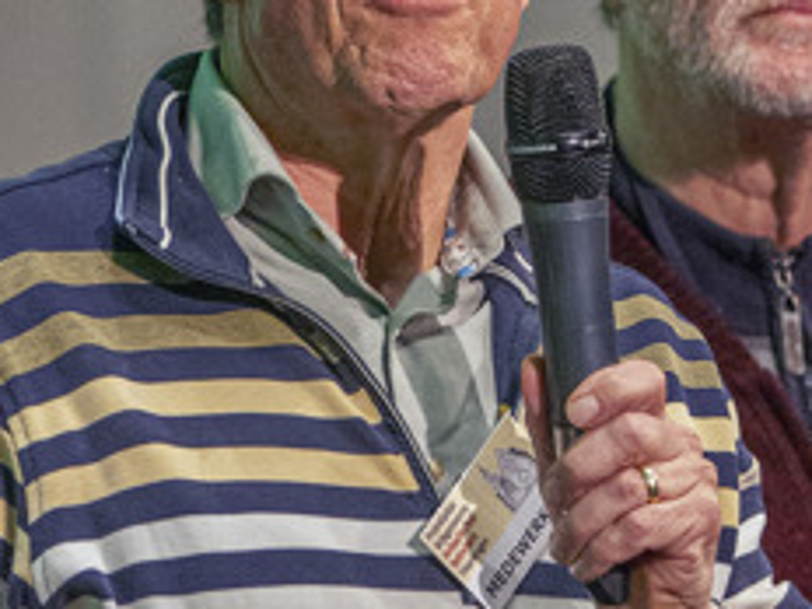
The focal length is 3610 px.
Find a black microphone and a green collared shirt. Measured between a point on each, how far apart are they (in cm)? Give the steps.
Black microphone: pixel (561, 222), depth ≈ 152.9 cm
Green collared shirt: pixel (341, 295), depth ≈ 167.7 cm
Offset in the image plane ≈ 10.0 cm
Depth offset = 167.7 - 152.9 = 14.8 cm
Straight-line distance = sqrt(offset in the image plane^2 + depth offset^2) = sqrt(10.0^2 + 14.8^2) = 17.9 cm
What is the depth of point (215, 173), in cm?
167.9
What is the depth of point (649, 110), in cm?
219.0
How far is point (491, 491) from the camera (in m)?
1.656
